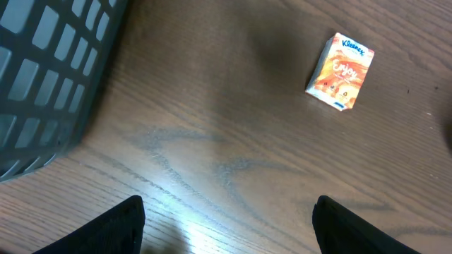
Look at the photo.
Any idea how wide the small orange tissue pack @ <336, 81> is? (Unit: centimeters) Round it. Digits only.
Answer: 5
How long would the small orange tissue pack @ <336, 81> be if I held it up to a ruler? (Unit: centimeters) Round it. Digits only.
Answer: 7
